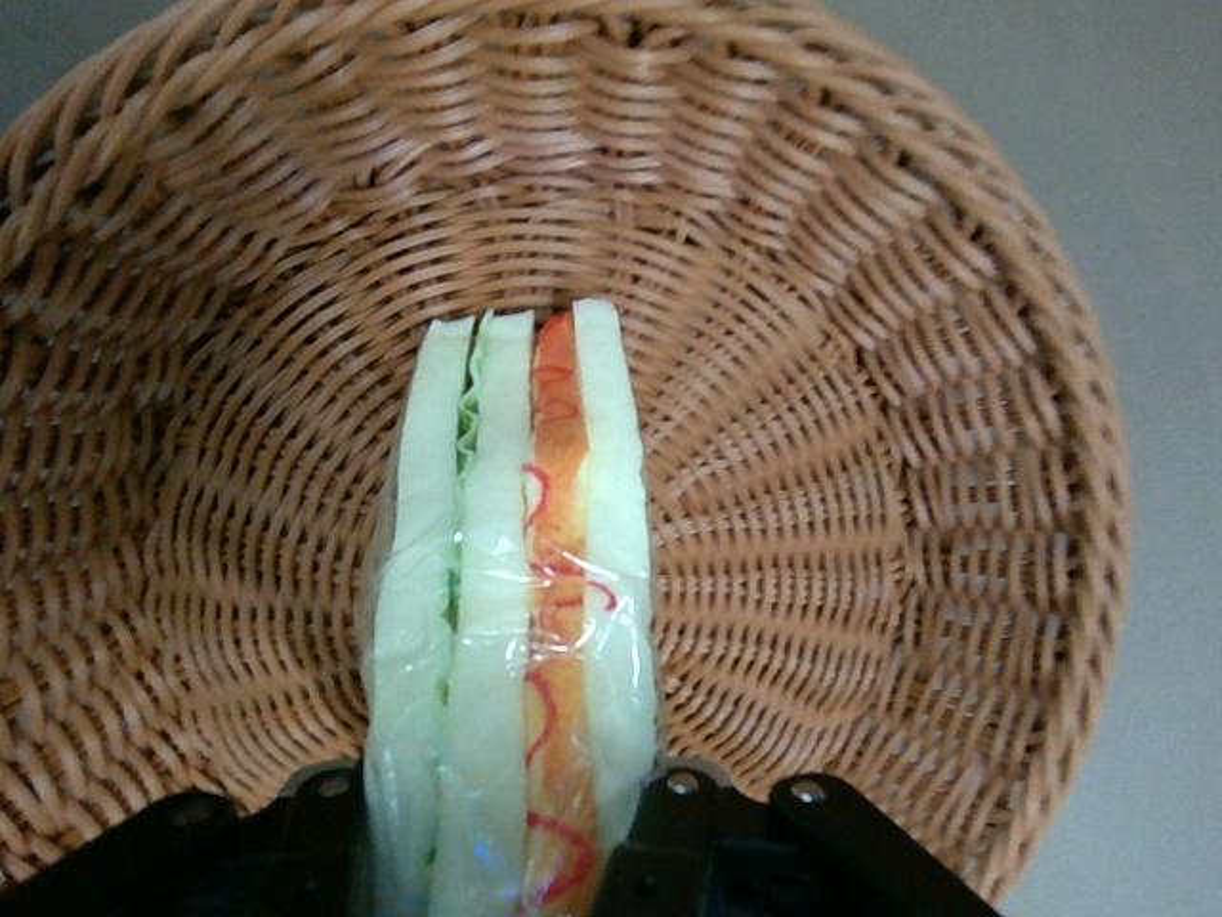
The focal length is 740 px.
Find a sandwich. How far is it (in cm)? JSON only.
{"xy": [518, 612], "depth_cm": 13.3}
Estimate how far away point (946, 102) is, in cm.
16.3
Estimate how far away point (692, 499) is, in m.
0.211
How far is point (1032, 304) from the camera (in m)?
0.175
